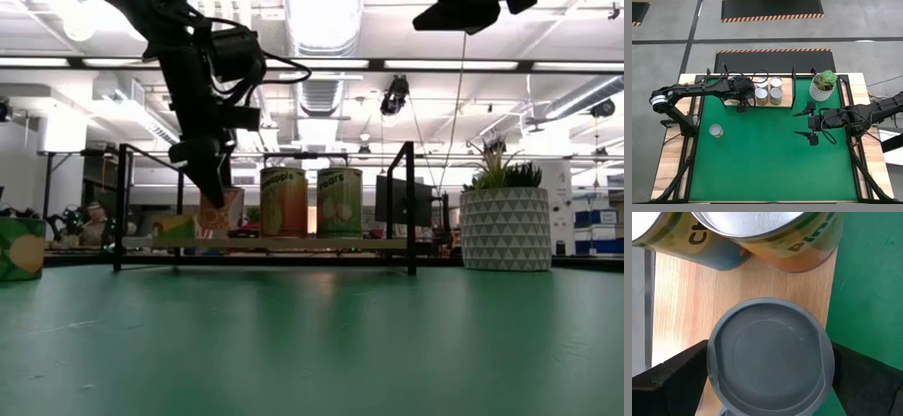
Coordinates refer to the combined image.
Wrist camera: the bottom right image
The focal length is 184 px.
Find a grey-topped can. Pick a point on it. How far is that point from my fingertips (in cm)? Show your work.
Where the fingertips would meet: at (767, 347), depth ≈ 11.0 cm
Grey-topped can: at (770, 356), depth ≈ 9.6 cm
Forward = object depth - fingertip depth = 9.6 - 11.0 = -1.4 cm
Right of the fingertips ≈ 0.0 cm
Down from the fingertips ≈ 0.2 cm
Straight-line distance = sqrt(forward^2 + right^2 + down^2) = sqrt((-1.4)^2 + 0.0^2 + 0.2^2) = 1.4 cm
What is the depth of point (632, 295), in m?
1.66
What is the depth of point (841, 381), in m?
0.09
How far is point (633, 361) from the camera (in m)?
1.74
